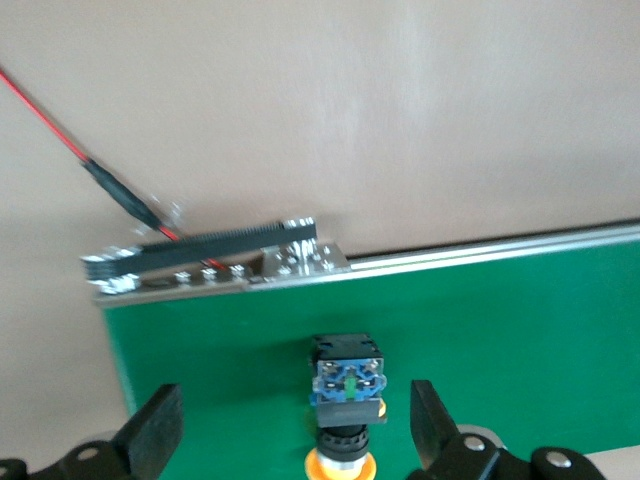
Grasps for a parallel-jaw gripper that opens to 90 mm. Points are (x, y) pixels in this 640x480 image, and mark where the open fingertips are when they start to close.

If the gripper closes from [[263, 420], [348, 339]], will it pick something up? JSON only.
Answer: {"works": false, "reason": "finger_hits_object"}

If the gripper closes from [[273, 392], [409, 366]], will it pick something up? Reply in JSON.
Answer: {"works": true}

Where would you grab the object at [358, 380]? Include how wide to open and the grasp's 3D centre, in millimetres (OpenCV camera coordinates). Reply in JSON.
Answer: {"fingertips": [[286, 371], [393, 363]], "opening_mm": 59, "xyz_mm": [10, 67, 210]}

